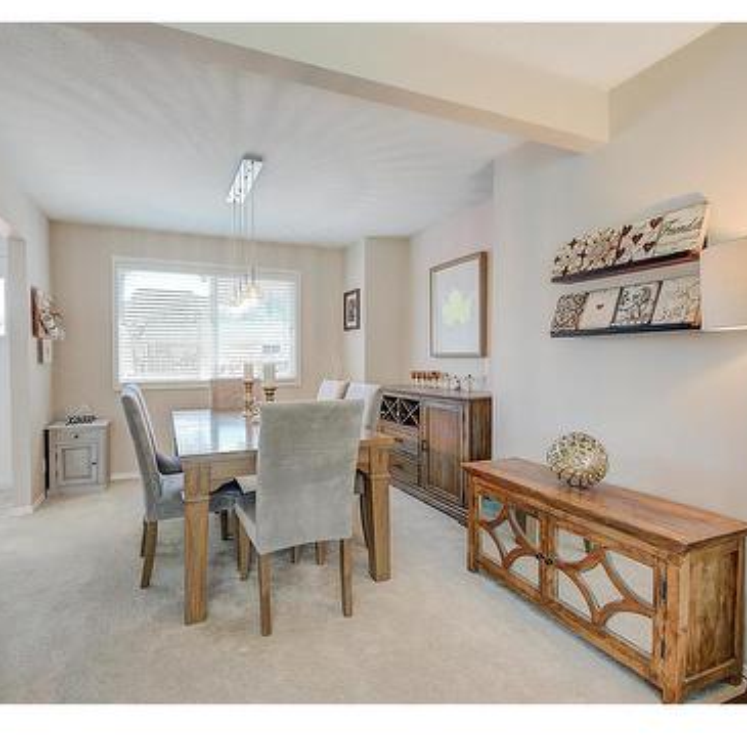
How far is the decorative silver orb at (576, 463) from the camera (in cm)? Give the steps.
Edge pixels: (545, 460), (608, 460)
True span: about 28.4 cm
Span in pixels = 608 - 545 = 63 px
Focal length: about 430 px
Distance = focal length * true span / span in pixels = 430 * 28.4 / 63 = 193.8 cm
